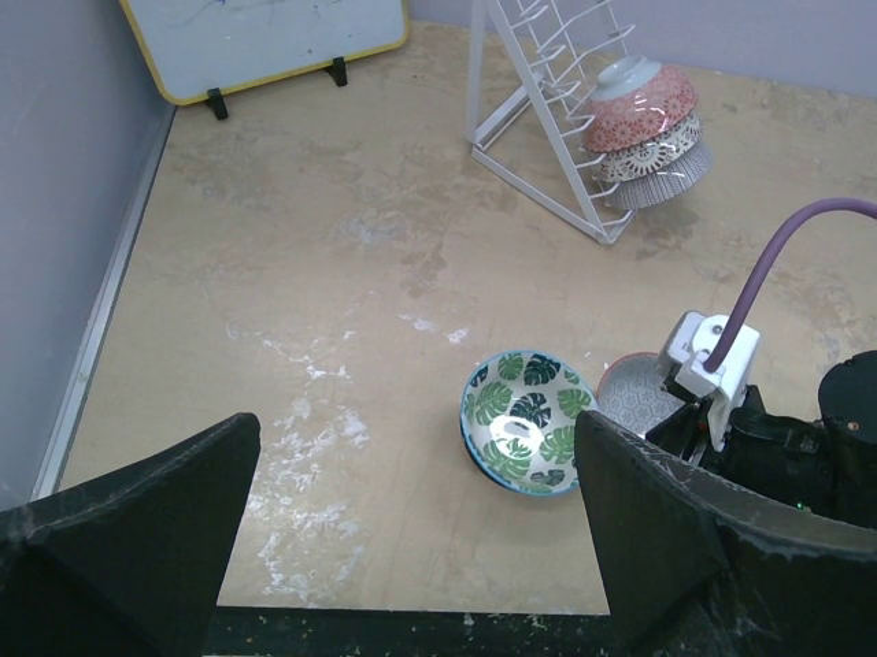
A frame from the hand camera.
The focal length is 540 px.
1. How far is it from the pink flowered bowl at <644, 96> over to the leaf bowl at <525, 397>?
A) 303 mm
B) 509 mm
C) 180 mm
A
2. How far should the jaws open to grab the pink flowered bowl at <644, 96>?
A) 88 mm
B) 9 mm
C) 41 mm
D) 19 mm
A
